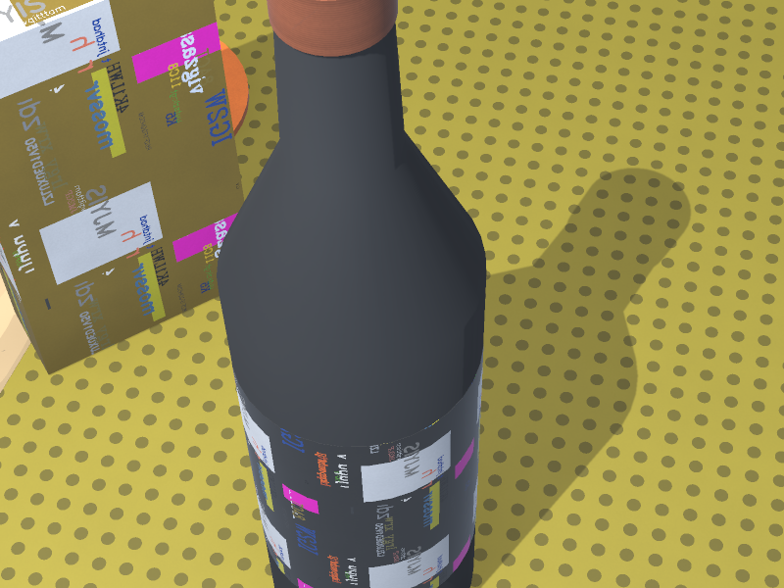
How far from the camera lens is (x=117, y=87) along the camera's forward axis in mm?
549

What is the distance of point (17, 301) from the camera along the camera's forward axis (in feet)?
2.06

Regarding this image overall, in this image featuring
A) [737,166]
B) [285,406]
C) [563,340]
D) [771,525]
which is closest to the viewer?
[285,406]

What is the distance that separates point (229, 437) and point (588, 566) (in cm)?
15.0

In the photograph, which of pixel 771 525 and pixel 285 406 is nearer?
pixel 285 406

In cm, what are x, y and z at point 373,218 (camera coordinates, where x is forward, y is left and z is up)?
(39.8, 0.5, 1.9)

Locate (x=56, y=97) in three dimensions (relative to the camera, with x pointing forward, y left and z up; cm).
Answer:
(53.7, 11.4, 6.7)

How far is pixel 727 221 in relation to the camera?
686 mm

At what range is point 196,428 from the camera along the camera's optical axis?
0.63 m

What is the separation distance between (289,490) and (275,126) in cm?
27.7

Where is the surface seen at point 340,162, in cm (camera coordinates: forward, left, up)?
(38.4, 1.3, 3.2)

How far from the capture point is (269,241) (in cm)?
41.1

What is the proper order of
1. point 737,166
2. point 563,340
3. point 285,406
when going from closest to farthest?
1. point 285,406
2. point 563,340
3. point 737,166

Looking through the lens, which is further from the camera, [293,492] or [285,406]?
[293,492]

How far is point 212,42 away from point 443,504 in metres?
0.18

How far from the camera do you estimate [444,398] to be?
17.66 inches

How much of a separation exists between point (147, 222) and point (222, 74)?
0.07 meters

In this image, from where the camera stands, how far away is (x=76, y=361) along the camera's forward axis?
2.130 feet

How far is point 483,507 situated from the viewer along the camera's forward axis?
0.61m

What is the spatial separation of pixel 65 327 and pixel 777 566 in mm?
291

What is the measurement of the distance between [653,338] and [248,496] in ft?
0.59

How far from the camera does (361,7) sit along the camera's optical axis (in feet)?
1.14

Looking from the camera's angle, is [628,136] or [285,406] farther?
[628,136]
